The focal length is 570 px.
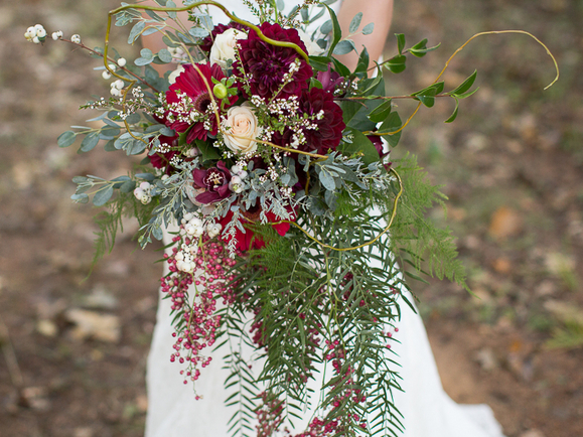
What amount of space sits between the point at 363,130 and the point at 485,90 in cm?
383

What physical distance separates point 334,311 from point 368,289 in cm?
11

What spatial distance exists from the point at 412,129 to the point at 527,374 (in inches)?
85.3

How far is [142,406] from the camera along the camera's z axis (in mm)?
2843

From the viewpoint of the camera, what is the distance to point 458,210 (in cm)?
390

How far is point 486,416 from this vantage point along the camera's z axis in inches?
107

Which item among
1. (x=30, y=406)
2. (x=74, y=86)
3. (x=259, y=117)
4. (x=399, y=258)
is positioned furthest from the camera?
(x=74, y=86)

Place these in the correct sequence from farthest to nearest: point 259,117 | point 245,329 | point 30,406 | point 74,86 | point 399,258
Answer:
1. point 74,86
2. point 30,406
3. point 245,329
4. point 399,258
5. point 259,117

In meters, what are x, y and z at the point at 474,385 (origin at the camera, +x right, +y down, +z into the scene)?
(0.93, 0.85, 3.00)

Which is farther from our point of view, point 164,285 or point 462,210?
point 462,210

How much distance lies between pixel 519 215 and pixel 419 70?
176 centimetres

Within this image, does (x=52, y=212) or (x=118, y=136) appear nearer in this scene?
(x=118, y=136)

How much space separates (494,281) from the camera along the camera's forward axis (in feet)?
11.5

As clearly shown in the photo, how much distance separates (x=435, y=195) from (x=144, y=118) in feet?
2.47

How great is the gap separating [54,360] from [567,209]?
3.33 m

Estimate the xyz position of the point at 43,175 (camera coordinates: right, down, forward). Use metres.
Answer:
(-1.82, -0.31, 4.10)

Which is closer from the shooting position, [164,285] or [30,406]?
[164,285]

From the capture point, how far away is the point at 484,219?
3.86 metres

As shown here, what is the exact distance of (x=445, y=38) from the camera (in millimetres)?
5324

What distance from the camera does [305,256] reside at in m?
1.37

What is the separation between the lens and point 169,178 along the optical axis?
129 centimetres

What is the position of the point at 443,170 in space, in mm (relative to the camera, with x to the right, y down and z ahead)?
(1077, -341, 4188)

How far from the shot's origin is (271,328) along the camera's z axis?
1329 millimetres
